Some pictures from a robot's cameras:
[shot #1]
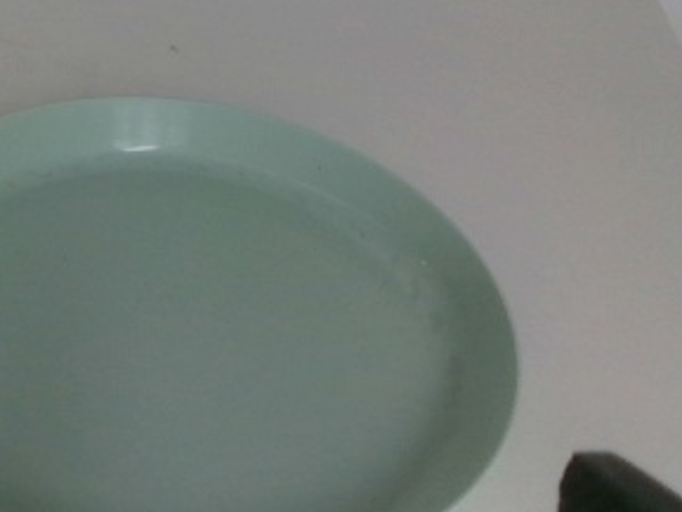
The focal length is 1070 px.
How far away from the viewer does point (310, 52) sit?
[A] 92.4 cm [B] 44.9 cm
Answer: [B] 44.9 cm
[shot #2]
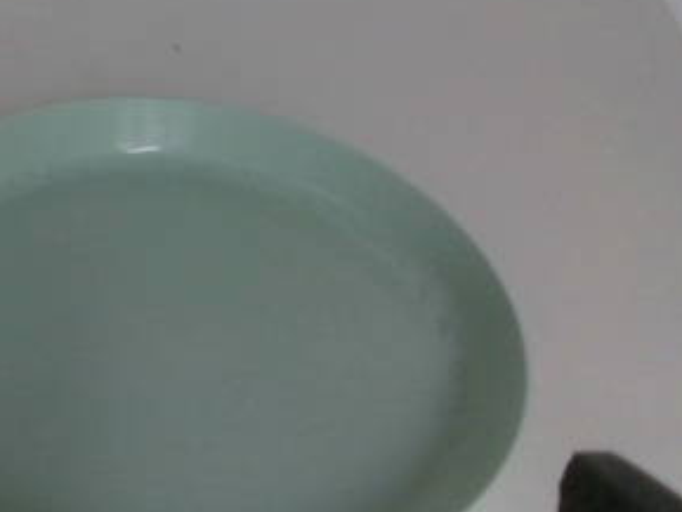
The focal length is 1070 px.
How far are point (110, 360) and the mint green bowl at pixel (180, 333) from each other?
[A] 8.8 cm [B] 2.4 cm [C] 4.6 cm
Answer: [B] 2.4 cm
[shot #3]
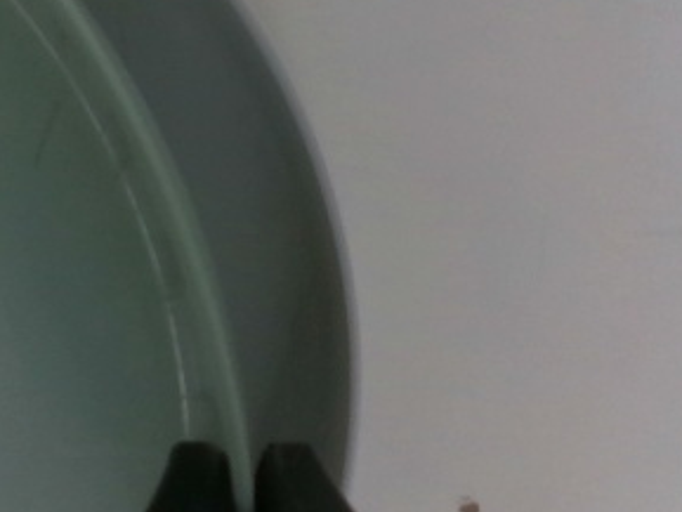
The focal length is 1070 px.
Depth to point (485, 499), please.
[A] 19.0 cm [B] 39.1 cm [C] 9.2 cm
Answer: [A] 19.0 cm
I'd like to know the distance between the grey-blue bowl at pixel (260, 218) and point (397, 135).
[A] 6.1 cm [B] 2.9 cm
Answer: [B] 2.9 cm
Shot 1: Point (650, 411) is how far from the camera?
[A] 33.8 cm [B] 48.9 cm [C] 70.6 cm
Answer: [A] 33.8 cm
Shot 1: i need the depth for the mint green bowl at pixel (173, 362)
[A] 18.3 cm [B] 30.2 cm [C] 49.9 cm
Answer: [B] 30.2 cm
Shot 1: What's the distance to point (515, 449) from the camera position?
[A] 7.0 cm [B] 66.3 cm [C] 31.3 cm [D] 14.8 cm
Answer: [C] 31.3 cm
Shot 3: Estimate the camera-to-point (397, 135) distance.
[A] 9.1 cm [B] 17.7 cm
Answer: [B] 17.7 cm
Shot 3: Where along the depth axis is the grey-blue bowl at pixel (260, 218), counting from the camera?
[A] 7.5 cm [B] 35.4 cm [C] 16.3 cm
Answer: [C] 16.3 cm
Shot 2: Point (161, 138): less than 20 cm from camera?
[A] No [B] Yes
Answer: [A] No
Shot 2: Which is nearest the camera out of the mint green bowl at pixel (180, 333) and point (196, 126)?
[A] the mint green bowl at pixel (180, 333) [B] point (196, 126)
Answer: [A] the mint green bowl at pixel (180, 333)
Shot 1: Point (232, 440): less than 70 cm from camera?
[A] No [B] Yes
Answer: [B] Yes
